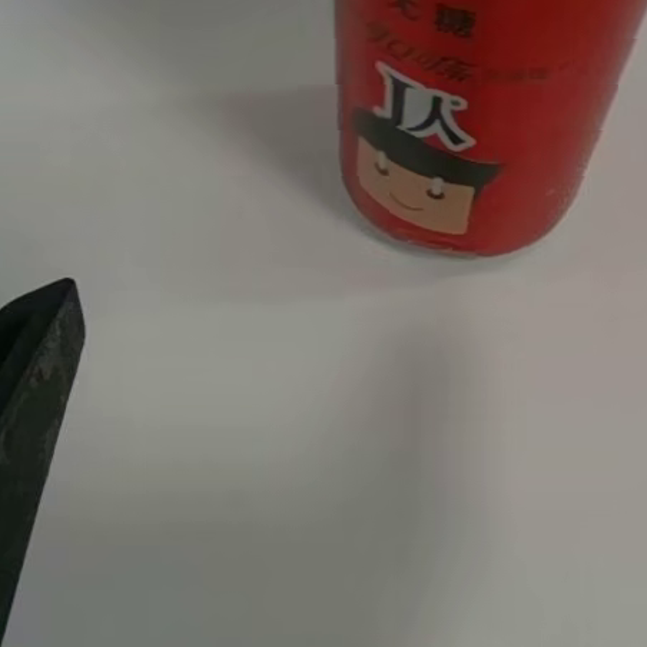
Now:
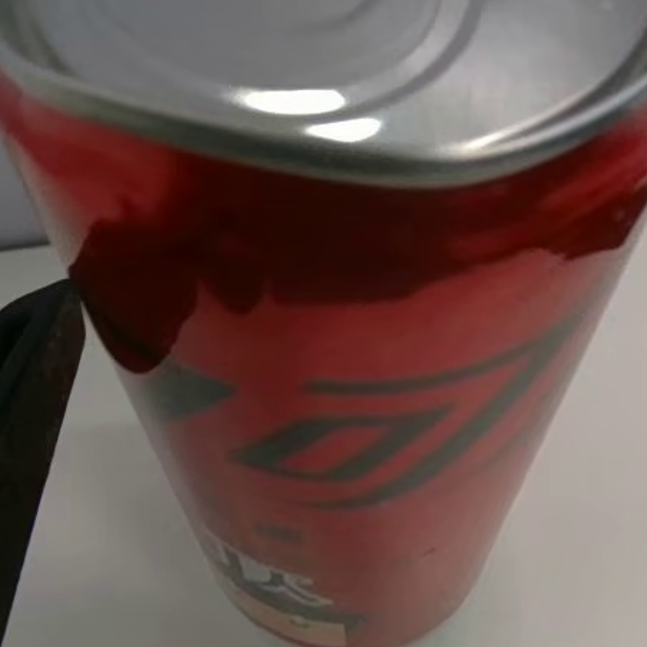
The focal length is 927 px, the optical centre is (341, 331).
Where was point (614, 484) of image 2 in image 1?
out of view
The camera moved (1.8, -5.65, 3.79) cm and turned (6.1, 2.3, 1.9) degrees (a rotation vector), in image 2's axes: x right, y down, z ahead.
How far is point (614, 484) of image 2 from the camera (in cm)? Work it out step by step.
Match in image 1: out of view, so can't triangulate
Depth by eye: about 20.0 cm
